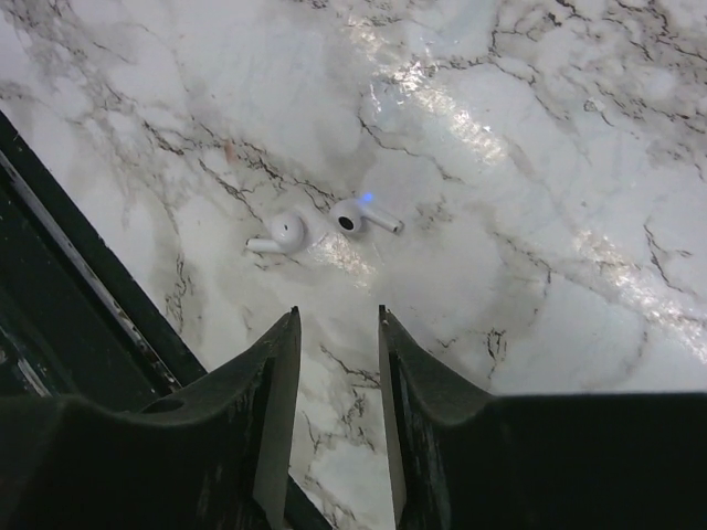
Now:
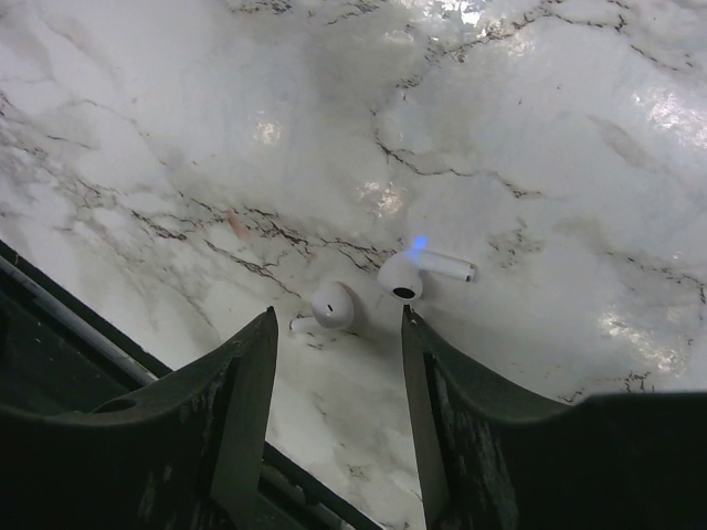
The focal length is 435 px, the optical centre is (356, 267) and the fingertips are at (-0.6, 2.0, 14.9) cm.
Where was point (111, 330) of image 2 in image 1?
[80, 221]
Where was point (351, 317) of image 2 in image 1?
[298, 246]
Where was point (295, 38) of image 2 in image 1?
[321, 28]
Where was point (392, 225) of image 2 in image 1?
[351, 180]
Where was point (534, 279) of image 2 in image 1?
[442, 242]
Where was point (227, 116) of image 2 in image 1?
[251, 68]
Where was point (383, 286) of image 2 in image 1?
[331, 225]
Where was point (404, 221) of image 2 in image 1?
[361, 178]
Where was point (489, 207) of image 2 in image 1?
[424, 182]
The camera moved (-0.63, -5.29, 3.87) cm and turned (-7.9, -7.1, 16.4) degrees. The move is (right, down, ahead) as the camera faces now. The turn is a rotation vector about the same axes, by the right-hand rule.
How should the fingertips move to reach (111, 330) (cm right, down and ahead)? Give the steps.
Match in image 1: (80, 221)
Lens distortion: small
Corrected for the turn = (80, 221) rotated by (7.9, 7.1, -16.4) degrees = (137, 234)
Disparity in y = 234 - 330 = -96 px
Pixels from centre = 234 - 267 = -33 px
Depth = (focal length · move down - pixels from centre · move ahead) / disparity = (435 · (-5.29) - (-33) · 3.87) / (-96) = (-2301.15 - (-127.71)) / (-96) = -2173.44 / (-96) = 22.6 cm
Right of the camera ≈ -12.9 cm
Down from the camera ≈ 3.3 cm
Offset = (right, down, depth) - fingertips = (-12.9, 3.3, 22.6) - (-0.6, 2.0, 14.9) = (-12.3, 1.3, 7.7) cm
Between the fingers? no
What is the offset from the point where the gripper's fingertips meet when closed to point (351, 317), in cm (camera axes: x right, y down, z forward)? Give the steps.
Match in image 1: (298, 246)
Lens distortion: small
Corrected for the turn = (298, 246) rotated by (7.9, 7.1, -16.4) degrees = (339, 196)
Disparity in y = 196 - 317 = -121 px
Pixels from centre = 196 - 267 = -71 px
Depth = (focal length · move down - pixels from centre · move ahead) / disparity = (435 · (-5.29) - (-71) · 3.87) / (-121) = (-2301.15 - (-274.77)) / (-121) = -2026.38 / (-121) = 16.7 cm
Right of the camera = (x - centre x) · depth / focal length = (351 - 356) · 16.7 / 435 = -0.2 cm
Down from the camera = (y - centre y) · depth / focal length = (317 - 267) · 16.7 / 435 = 1.9 cm
Offset = (right, down, depth) - fingertips = (-0.2, 1.9, 16.7) - (-0.6, 2.0, 14.9) = (0.4, -0.1, 1.8) cm
Between the fingers? maybe
